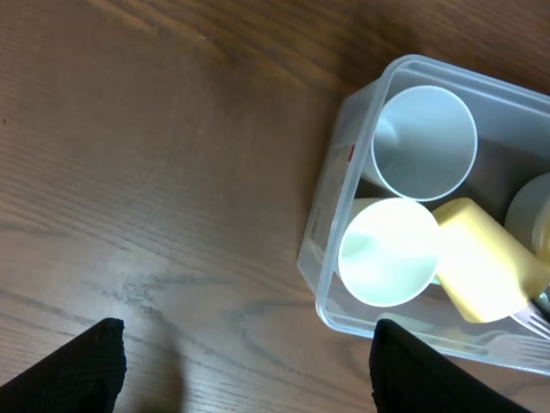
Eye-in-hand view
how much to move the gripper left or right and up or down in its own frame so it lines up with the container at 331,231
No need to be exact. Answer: The gripper should go 58 mm to the right and 51 mm down.
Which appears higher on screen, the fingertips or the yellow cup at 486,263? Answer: In the camera image, the yellow cup at 486,263 appears higher than the fingertips.
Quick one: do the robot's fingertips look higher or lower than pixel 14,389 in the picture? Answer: The robot's fingertips are higher in the picture.
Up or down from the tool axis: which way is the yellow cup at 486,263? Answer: The gripper should go down.
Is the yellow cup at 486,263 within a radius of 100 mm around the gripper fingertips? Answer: no
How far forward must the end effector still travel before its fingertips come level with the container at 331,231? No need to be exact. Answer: Around 144 mm forward.
